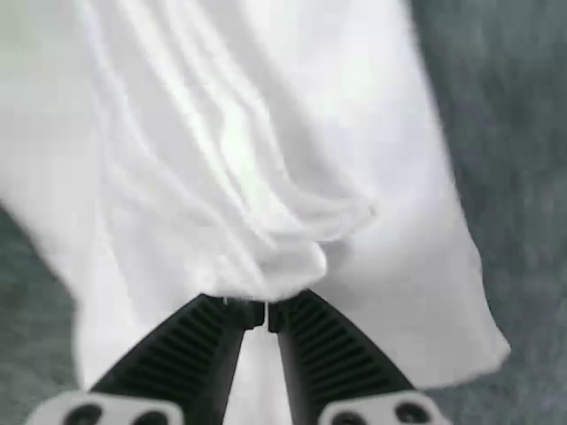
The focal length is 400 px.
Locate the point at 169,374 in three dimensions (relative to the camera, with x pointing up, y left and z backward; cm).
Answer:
(-3.4, 2.6, -8.6)

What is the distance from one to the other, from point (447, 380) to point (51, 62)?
0.174 m

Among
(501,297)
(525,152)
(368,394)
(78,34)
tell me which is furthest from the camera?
(501,297)

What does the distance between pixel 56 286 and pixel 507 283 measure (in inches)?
6.70

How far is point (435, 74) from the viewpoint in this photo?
124 millimetres

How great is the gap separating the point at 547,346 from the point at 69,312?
19.3 centimetres

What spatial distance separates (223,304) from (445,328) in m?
0.086

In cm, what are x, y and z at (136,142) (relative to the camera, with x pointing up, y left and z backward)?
(2.1, 4.7, -12.1)

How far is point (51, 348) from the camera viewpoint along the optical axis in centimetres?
15.9

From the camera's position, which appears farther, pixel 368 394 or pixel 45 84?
pixel 45 84

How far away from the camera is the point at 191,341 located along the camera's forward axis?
0.312ft

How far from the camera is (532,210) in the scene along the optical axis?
0.145 meters

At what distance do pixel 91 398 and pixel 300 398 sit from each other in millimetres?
41

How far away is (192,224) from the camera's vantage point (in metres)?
0.129

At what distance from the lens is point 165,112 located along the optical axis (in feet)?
0.387

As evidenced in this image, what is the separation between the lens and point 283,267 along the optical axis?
0.431 ft

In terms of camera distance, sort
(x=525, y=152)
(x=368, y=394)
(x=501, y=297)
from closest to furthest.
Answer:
(x=368, y=394)
(x=525, y=152)
(x=501, y=297)

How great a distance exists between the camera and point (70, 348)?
0.518ft

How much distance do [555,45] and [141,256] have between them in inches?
5.87

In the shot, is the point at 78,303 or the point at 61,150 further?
the point at 78,303

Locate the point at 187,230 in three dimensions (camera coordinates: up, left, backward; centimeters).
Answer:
(-0.6, 3.4, -13.1)

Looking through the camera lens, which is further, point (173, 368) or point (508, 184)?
point (508, 184)

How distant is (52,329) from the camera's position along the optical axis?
15.5 centimetres
